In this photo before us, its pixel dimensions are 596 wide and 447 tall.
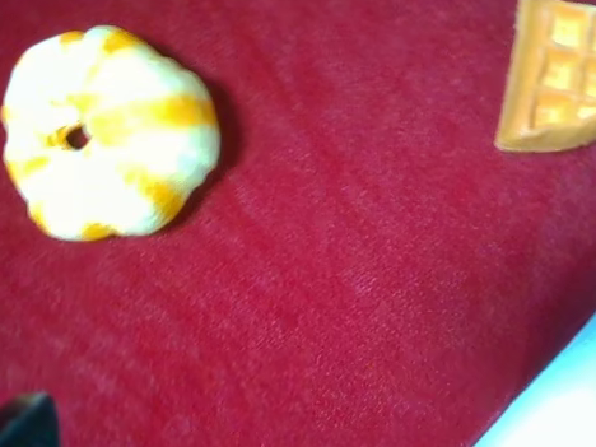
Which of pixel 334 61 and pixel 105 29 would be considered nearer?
pixel 105 29

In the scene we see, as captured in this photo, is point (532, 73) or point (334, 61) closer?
point (532, 73)

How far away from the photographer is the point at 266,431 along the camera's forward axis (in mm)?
405

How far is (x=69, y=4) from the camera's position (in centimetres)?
42.7

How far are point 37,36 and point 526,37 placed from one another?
0.849ft

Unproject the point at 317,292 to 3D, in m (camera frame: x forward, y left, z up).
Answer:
(0.413, -0.011, -0.037)

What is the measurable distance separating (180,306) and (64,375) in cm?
6.9

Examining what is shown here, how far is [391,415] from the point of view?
406 mm

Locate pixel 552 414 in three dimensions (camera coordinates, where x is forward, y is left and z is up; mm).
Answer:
(409, -135, -101)

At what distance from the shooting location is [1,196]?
16.35 inches

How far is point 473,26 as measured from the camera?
42.8 centimetres

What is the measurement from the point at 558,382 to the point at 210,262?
196 millimetres

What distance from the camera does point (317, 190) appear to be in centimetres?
41.8

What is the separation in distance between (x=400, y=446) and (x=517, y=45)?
21.9 cm

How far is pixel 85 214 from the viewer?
1.265 feet

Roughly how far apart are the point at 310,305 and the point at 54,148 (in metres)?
0.16

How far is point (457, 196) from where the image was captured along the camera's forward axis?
0.42 m

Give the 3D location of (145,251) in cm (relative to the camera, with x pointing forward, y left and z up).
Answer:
(41.4, 8.1, -1.5)

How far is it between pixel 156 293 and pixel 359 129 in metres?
0.14

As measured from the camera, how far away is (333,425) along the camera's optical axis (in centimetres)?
40.5
